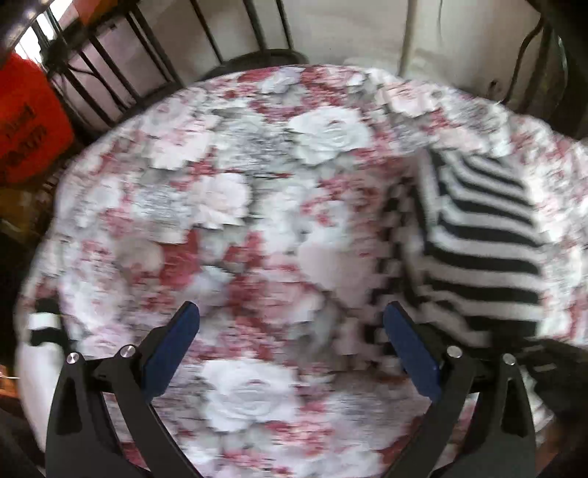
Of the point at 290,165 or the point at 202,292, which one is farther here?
the point at 290,165

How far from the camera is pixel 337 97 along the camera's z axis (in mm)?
254

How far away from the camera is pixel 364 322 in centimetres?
19.0

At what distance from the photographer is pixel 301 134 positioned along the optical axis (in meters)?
0.253

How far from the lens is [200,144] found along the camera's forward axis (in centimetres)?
25.6

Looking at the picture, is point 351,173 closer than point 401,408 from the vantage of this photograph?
No

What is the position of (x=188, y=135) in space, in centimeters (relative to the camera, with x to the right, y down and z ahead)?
(-13.7, -14.2, 25.9)

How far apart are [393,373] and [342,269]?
0.110 meters

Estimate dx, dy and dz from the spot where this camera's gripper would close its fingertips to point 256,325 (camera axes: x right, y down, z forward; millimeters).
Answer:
(-31, 43, 69)

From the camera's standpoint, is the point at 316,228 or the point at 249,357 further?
the point at 316,228

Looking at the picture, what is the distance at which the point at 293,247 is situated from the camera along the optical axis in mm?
219

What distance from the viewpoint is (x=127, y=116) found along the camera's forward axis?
60.6 centimetres

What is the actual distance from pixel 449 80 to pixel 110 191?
2.914 ft

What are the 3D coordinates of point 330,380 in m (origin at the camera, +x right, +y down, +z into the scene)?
(0.037, 0.126, 0.177)

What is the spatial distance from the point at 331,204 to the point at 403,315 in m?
0.153

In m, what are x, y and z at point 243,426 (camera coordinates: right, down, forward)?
(-0.044, 0.173, 0.157)

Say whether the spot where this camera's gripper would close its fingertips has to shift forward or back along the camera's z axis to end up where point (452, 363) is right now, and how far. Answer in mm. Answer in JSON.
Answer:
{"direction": "back", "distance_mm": 75}

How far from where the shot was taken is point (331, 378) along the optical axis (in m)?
0.178

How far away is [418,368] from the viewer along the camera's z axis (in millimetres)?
68

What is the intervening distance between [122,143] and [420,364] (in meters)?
0.506

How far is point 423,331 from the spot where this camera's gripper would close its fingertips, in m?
0.077

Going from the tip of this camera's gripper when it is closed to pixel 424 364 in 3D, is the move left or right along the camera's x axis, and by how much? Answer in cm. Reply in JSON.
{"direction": "right", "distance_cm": 5.1}

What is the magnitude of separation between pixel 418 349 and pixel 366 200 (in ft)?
0.580

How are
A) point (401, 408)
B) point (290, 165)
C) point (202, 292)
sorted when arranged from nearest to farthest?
point (401, 408) → point (202, 292) → point (290, 165)

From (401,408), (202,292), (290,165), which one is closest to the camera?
(401,408)

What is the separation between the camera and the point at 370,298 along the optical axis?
0.640 ft

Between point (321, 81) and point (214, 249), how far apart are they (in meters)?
0.267
